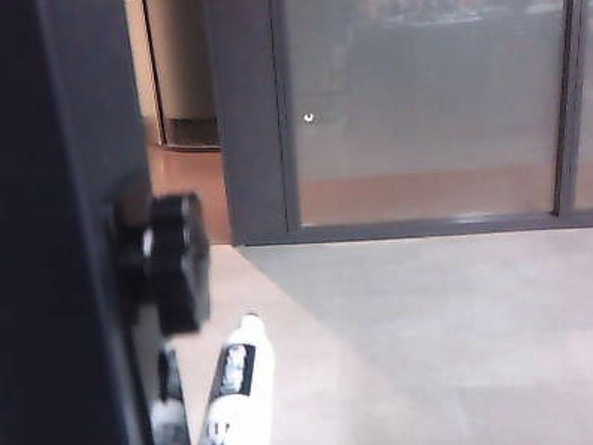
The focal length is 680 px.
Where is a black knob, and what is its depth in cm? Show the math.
Pixel: (178, 248)
Opposite edges: (177, 196), (177, 332)
Size in the image = 332 − 196 = 136 px
Actual size ≈ 2.1 cm
Depth = focal length × actual size ÷ size in the image = 680 × 2.1 ÷ 136 = 10.5 cm
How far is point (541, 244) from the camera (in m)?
2.725
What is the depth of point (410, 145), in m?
2.783
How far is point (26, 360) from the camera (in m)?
0.101
